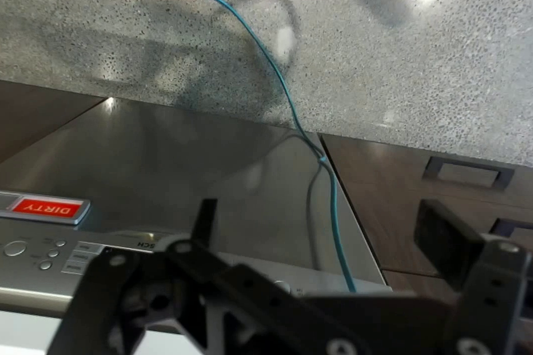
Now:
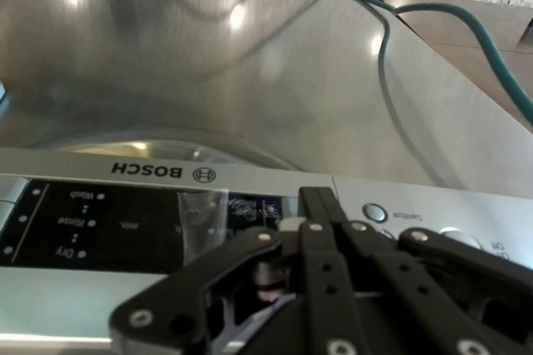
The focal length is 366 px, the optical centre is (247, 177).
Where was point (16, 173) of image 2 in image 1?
[99, 243]
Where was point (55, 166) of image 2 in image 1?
[115, 241]
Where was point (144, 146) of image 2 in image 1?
[152, 235]
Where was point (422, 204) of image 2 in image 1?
[273, 270]
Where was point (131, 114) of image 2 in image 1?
[148, 218]
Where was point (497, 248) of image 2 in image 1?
[299, 290]
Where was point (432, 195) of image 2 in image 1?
[280, 266]
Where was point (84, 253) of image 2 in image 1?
hidden
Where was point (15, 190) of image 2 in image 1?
[99, 250]
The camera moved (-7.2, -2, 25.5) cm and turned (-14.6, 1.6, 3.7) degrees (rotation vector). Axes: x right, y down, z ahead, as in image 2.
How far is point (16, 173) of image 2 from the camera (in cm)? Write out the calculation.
In image 1: (99, 243)
Lens distortion: small
Without the rotation = (99, 243) rotated by (14.6, -1.6, -3.7) degrees = (91, 159)
Disparity in x = 91 - 16 = 75 px
Pixels from centre = 91 - 247 = -156 px
Depth = (focal length * move right - pixels from centre * move ahead) / disparity = (366 * (-7.2) - (-156) * 25.5) / 75 = (-2635.2 - (-3978)) / 75 = 1342.8 / 75 = 17.9 cm
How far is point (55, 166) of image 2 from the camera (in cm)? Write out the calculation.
In image 1: (115, 241)
Lens distortion: small
Without the rotation = (115, 241) rotated by (14.6, -1.6, -3.7) degrees = (107, 156)
Disparity in x = 107 - 55 = 52 px
Pixels from centre = 107 - 247 = -140 px
Depth = (focal length * move right - pixels from centre * move ahead) / disparity = (366 * (-7.2) - (-140) * 25.5) / 52 = (-2635.2 - (-3570)) / 52 = 934.8 / 52 = 18.0 cm
